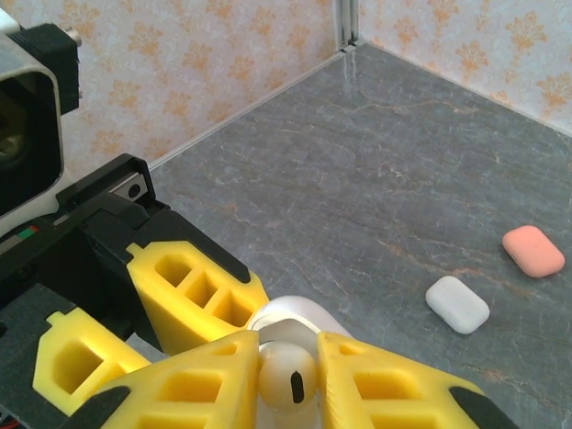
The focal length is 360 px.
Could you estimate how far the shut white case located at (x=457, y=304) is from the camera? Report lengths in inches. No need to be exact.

Roughly 15 in.

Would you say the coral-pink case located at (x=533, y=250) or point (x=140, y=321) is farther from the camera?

Farther: the coral-pink case located at (x=533, y=250)

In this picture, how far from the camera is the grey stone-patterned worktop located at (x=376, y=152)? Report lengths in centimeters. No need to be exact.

Somewhere near 55 cm.

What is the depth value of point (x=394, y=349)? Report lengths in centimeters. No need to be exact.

About 38 cm.

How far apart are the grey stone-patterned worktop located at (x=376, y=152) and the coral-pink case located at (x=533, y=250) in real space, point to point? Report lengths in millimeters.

About 247 mm apart.

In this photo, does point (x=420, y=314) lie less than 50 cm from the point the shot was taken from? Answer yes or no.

Yes

